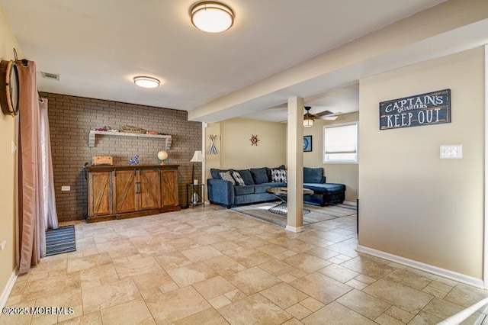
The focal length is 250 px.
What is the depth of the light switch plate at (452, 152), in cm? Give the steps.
Edge pixels: (439, 151), (462, 151)
Real size: about 23.0 cm
Size in pixels = 462 - 439 = 23 px
Distance from the camera = focal length * real size / size in pixels = 250 * 23.0 / 23 = 250.0 cm
